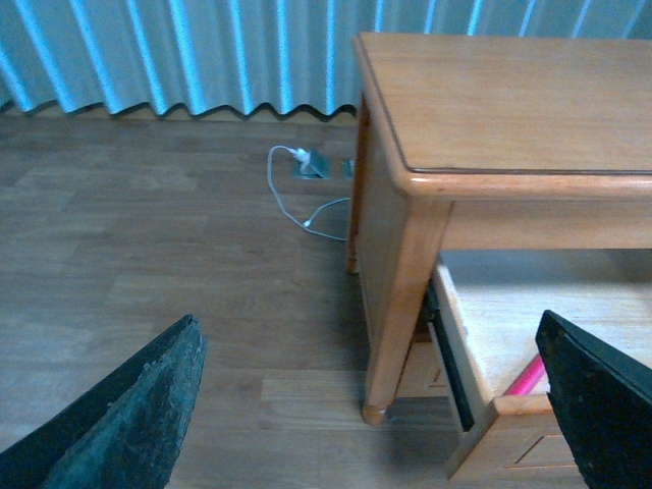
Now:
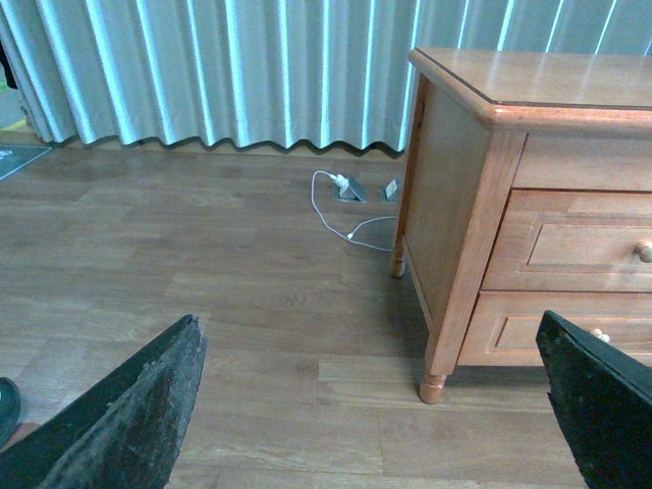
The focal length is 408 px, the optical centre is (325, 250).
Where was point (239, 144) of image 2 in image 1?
[194, 111]
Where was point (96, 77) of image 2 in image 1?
[21, 36]
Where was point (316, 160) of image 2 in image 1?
[278, 126]
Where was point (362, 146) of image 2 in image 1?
[327, 111]
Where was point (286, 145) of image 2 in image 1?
[245, 111]
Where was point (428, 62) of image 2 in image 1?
[364, 67]
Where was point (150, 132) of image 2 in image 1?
[95, 98]
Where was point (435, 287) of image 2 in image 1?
[373, 320]
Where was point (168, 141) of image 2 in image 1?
[114, 109]
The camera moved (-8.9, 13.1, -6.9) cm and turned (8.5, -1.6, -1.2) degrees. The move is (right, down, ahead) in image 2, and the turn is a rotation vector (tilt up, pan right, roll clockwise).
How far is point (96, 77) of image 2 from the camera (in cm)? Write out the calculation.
Match in image 1: (21, 36)
Lens distortion: small
Corrected for the turn = (21, 36) rotated by (-8.5, 1.6, 1.2) degrees = (60, 106)
Parallax in x = 60 - 96 = -36 px
Pixels from centre = 60 - 325 = -265 px
Depth = (focal length × move right - pixels from centre × move ahead) / parallax = (408 × (-8.9) - (-265) × (-6.9)) / (-36) = (-3631.2 - 1828.5) / (-36) = -5459.7 / (-36) = 151.7 cm
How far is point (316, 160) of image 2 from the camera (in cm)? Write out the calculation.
Match in image 1: (278, 126)
Lens distortion: small
Corrected for the turn = (278, 126) rotated by (-8.5, 1.6, 1.2) degrees = (293, 189)
Parallax in y = 189 - 160 = 29 px
Pixels from centre = 189 - 250 = -61 px
Depth = (focal length × move down - pixels from centre × move ahead) / parallax = (408 × 13.1 - (-61) × (-6.9)) / 29 = (5344.8 - 420.9) / 29 = 4923.9 / 29 = 169.8 cm
